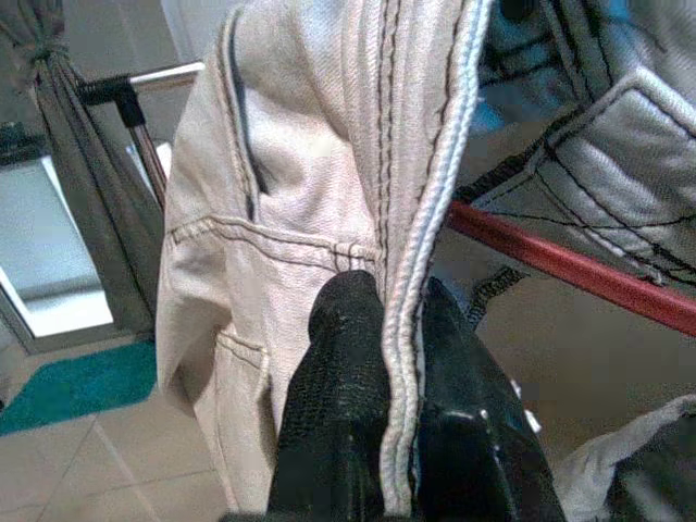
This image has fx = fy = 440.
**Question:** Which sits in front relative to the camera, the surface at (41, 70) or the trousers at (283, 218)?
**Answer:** trousers at (283, 218)

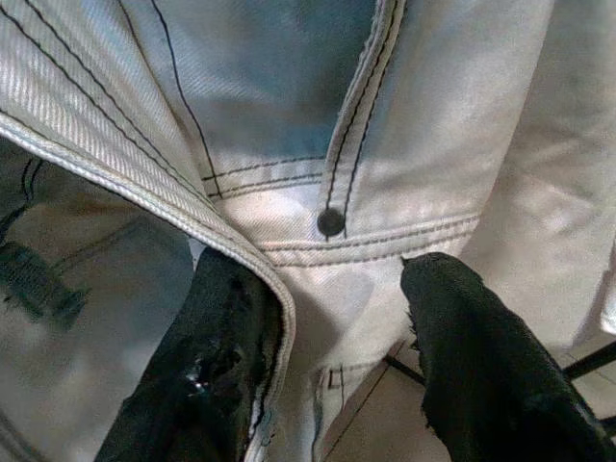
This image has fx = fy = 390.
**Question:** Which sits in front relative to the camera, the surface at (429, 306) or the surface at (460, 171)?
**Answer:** surface at (429, 306)

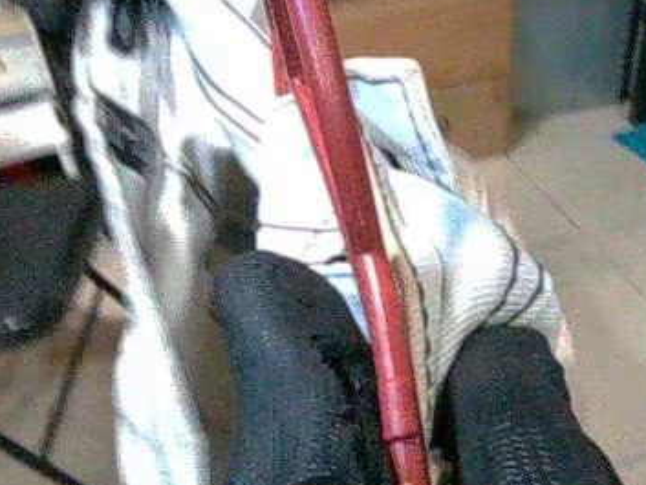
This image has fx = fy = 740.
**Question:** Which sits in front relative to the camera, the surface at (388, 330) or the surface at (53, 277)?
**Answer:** surface at (388, 330)

